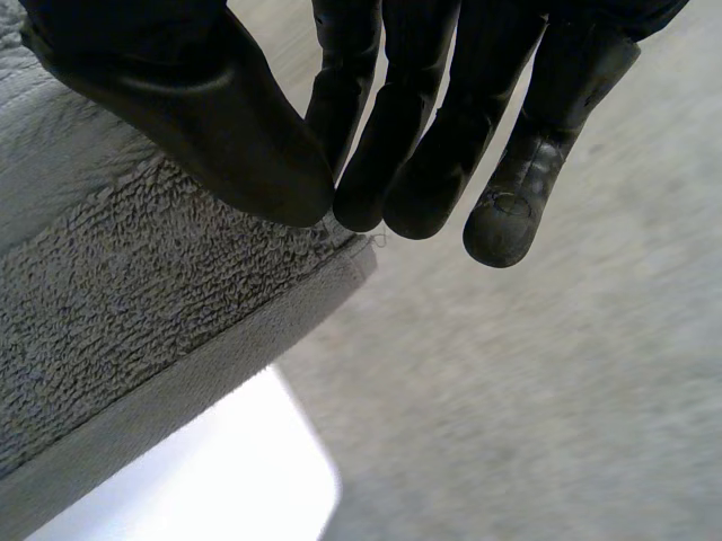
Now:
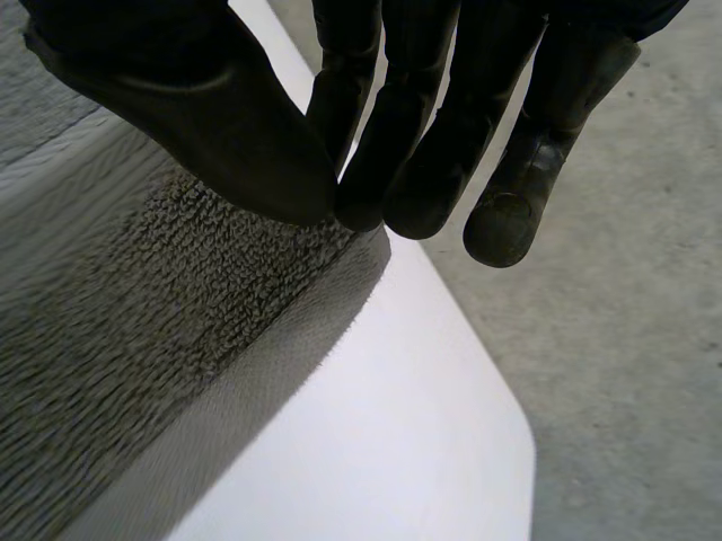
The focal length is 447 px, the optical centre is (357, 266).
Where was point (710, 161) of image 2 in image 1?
[429, 308]
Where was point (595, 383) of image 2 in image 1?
[379, 449]
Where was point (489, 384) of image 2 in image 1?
[303, 451]
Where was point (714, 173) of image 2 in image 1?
[432, 315]
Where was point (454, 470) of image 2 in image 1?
[248, 508]
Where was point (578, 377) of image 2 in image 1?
[368, 444]
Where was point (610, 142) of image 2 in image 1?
[377, 291]
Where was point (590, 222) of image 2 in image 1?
[369, 340]
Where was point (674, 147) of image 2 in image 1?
[410, 297]
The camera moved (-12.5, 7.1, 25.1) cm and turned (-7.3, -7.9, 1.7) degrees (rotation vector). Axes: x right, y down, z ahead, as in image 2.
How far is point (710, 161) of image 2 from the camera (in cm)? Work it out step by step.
Match in image 1: (429, 308)
Lens distortion: small
Without the rotation = (429, 308) rotated by (7.3, 7.9, -1.7) degrees = (494, 248)
Disparity in x = 494 - 710 = -216 px
Pixels from centre = 494 - 357 = 137 px
Depth = (focal length × move right - pixels from centre × move ahead) / disparity = (447 × (-12.5) - 137 × 25.1) / (-216) = (-5587.5 - 3438.7) / (-216) = -9026.2 / (-216) = 41.8 cm
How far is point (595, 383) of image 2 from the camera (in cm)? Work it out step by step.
Match in image 1: (379, 449)
Lens distortion: small
Without the rotation = (379, 449) rotated by (7.3, 7.9, -1.7) degrees = (444, 386)
Disparity in x = 444 - 595 = -151 px
Pixels from centre = 444 - 357 = 87 px
Depth = (focal length × move right - pixels from centre × move ahead) / disparity = (447 × (-12.5) - 87 × 25.1) / (-151) = (-5587.5 - 2183.7) / (-151) = -7771.2 / (-151) = 51.5 cm
